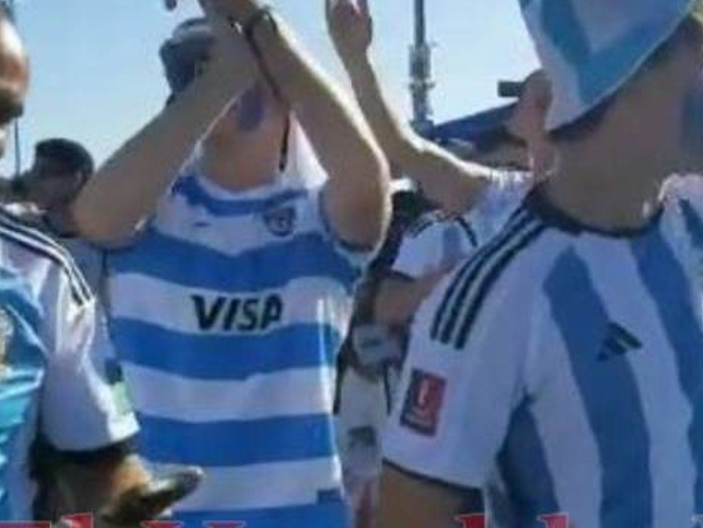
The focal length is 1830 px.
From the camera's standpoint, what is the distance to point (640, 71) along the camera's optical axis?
256 cm

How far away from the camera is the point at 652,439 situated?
98.7 inches

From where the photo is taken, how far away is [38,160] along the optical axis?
7886 mm

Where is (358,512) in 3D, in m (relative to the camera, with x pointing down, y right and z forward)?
(0.83, 0.02, 6.13)

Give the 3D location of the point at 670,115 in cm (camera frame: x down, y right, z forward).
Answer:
(-21, 45, 258)

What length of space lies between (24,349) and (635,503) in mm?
890

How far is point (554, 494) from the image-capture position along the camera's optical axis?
99.3 inches

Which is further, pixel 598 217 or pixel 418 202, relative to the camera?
pixel 418 202

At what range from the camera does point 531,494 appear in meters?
2.55

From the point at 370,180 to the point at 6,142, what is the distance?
1.22 metres

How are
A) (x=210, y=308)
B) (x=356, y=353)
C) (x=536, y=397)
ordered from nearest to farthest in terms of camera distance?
1. (x=536, y=397)
2. (x=210, y=308)
3. (x=356, y=353)

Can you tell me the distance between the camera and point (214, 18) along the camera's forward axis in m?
3.75

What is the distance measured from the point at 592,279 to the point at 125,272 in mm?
1502

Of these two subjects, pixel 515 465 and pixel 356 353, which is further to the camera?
pixel 356 353

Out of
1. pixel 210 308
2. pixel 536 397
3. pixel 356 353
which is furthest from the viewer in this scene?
pixel 356 353

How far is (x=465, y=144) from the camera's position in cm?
905

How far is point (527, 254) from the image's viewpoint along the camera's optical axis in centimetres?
254

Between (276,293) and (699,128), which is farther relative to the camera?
(276,293)

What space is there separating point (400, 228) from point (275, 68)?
390 cm

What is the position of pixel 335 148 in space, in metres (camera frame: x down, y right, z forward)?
(-0.23, -0.03, 3.68)

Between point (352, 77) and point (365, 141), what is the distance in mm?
608

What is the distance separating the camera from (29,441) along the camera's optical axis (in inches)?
106

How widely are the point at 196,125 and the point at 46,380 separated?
1141mm
